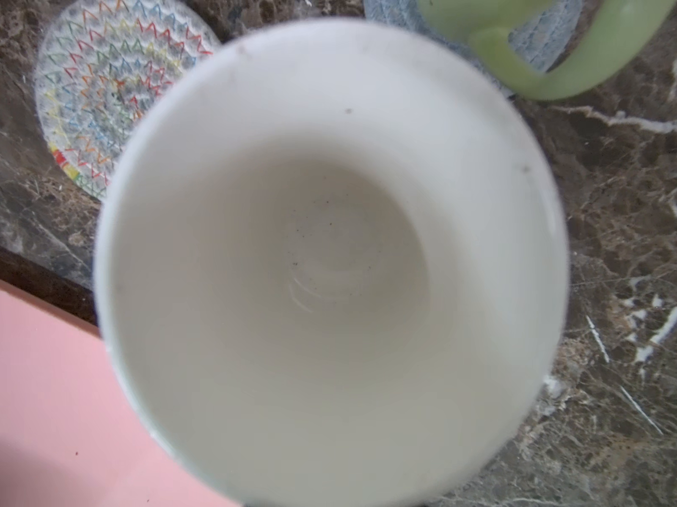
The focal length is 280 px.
point <384, 472> vs point <86, 142> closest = point <384, 472>
line length point <401, 459> to point <594, 299> (cm) = 17
straight-line distance point <548, 468> to point <589, 62> (cm) = 21
real distance point <384, 472> to point <86, 142> (cm) = 19
point <589, 62> z distance from camera (cm) = 7
